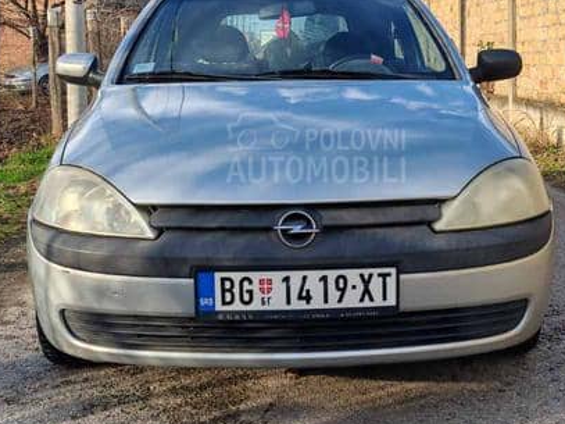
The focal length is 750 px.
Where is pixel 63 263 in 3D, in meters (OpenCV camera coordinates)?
(-0.66, 0.15, 2.32)

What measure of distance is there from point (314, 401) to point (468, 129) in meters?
1.06

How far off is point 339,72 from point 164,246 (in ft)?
4.36

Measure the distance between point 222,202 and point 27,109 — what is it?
14974 millimetres

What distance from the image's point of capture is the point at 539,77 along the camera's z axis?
935 centimetres

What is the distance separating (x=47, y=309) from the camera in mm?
2400

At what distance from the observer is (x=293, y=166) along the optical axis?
90.1 inches

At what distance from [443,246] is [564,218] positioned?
3522 millimetres

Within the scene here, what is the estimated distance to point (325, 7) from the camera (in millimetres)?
3575

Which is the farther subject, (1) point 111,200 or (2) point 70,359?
(2) point 70,359

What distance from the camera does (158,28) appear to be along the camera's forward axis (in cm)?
356

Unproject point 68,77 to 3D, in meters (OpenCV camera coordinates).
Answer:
(-1.03, -0.65, 3.62)

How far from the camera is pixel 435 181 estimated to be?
227 cm

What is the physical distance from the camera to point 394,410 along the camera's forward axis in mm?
2526

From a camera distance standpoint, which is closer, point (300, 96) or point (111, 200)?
point (111, 200)

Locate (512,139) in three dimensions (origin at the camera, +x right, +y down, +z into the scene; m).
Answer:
(0.82, -0.26, 2.64)

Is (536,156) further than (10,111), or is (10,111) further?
(10,111)

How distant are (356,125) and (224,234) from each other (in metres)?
0.64

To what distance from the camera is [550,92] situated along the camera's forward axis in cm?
894

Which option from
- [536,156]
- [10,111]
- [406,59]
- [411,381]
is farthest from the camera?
[10,111]

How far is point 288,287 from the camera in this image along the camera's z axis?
2158 mm

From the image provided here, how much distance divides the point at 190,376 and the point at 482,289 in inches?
46.1

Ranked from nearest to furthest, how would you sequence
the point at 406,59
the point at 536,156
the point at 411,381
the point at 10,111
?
the point at 411,381, the point at 406,59, the point at 536,156, the point at 10,111
